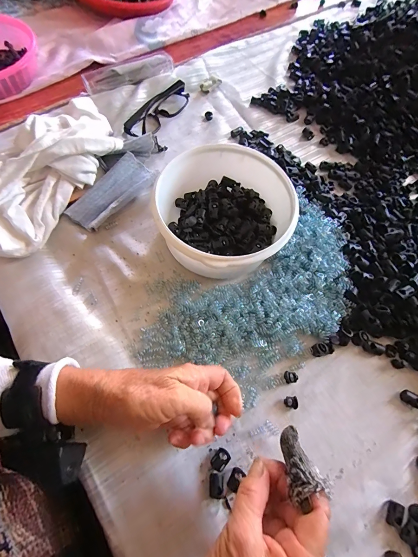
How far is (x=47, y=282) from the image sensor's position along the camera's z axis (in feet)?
1.099

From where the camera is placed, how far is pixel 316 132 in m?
0.477

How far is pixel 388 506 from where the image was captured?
28.5 cm

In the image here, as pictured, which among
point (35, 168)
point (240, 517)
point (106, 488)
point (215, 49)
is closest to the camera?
point (240, 517)

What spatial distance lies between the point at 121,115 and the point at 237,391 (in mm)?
450

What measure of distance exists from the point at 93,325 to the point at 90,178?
20.0 cm

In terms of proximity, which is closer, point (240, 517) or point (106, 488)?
point (240, 517)

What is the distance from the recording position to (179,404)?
0.751ft

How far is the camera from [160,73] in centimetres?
49.7

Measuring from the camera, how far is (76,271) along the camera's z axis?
0.358m

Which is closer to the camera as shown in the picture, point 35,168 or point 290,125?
point 35,168

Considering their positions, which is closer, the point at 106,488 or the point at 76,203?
the point at 106,488

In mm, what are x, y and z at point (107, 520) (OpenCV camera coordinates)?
(-94, 222, 264)

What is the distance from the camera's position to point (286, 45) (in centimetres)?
56.7

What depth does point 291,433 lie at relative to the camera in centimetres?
24.8

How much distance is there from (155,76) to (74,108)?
0.542 ft

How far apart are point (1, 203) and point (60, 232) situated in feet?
0.241

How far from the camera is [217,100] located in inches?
19.83

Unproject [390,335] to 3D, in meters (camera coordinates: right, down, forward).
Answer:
(0.208, 0.065, 0.349)

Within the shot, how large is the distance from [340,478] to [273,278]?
212 mm

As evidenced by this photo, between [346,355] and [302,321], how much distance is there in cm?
6.6

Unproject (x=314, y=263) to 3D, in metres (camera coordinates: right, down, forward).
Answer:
(0.126, -0.019, 0.357)

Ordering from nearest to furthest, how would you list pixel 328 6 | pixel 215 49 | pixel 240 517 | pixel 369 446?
pixel 240 517 → pixel 369 446 → pixel 215 49 → pixel 328 6
